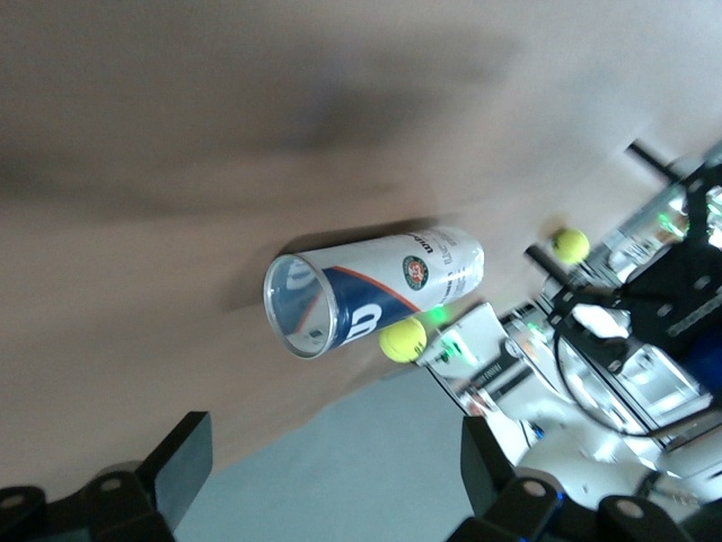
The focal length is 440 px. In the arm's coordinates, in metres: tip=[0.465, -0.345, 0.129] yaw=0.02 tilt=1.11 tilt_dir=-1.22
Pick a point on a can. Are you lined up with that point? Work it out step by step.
Can: at (371, 288)
Spot straight below the gripper: (186, 195)
Offset right in the image ≈ 0.077 m
Offset up in the image ≈ -0.108 m
Image right, in the arm's axes = (cos(yaw), sin(yaw)) = (cos(0.02), sin(0.02)) = (1.000, 0.020)
Image up, in the arm's axes = (-sin(yaw), cos(yaw)) = (-0.020, 1.000)
Move = offset right · image right + offset up · image up = 0.077 · (1.000, 0.020) + (-0.108) · (-0.020, 1.000) = (0.079, -0.106) m
Goal = tip + move = (0.465, -0.345) + (0.079, -0.106) = (0.544, -0.451) m
Length of the move = √(0.079² + (-0.106)²) = 0.132 m
Lined up (within 0.02 m)? 0.132 ≥ 0.02, so no
